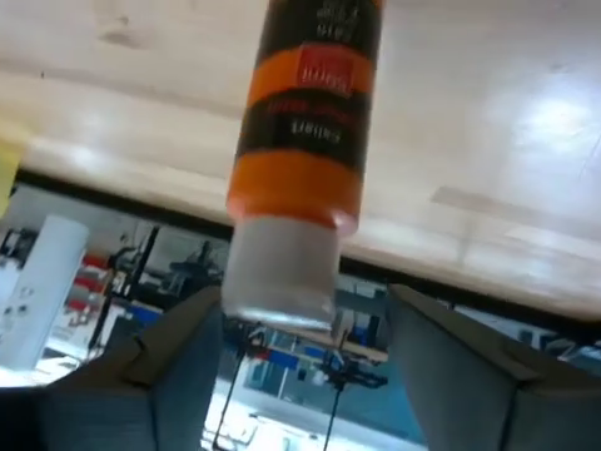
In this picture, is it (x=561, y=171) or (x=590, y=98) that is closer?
(x=590, y=98)

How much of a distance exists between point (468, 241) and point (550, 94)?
0.160 metres

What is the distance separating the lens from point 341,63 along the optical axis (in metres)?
0.098

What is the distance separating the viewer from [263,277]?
8.8 cm

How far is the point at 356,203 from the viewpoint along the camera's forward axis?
0.096 m

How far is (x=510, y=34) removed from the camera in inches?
4.95

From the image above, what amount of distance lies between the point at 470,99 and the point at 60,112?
26.2 cm

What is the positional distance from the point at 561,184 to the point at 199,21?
0.174 meters

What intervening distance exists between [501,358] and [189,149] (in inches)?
9.60

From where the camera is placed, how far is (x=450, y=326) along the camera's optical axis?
0.081 m

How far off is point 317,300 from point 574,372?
4.6cm

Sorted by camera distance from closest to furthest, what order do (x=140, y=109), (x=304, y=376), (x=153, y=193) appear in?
(x=140, y=109)
(x=153, y=193)
(x=304, y=376)

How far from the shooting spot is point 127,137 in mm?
282

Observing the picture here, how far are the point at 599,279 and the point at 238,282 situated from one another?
0.300 m

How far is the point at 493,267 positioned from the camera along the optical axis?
0.328 meters

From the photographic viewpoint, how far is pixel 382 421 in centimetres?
338.0

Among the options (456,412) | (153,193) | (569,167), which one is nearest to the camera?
(456,412)

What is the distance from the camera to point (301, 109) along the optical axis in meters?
0.094

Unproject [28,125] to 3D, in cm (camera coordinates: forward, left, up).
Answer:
(31.8, 22.6, 8.3)

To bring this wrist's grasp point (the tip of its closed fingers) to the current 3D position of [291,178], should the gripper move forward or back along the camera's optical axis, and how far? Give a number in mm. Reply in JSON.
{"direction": "back", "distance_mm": 20}

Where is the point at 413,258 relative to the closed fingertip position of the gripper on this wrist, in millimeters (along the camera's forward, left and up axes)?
(256, -97, -9)

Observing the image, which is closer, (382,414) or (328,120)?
(328,120)

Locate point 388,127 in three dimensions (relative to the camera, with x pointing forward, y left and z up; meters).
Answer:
(0.187, -0.039, 0.044)

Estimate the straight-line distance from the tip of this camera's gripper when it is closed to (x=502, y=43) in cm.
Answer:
9.9

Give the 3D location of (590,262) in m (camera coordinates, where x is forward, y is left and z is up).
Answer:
(0.269, -0.183, -0.024)

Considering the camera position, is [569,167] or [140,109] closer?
[569,167]

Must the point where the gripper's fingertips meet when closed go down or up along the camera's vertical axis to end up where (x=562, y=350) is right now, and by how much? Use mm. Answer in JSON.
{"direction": "down", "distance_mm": 103}
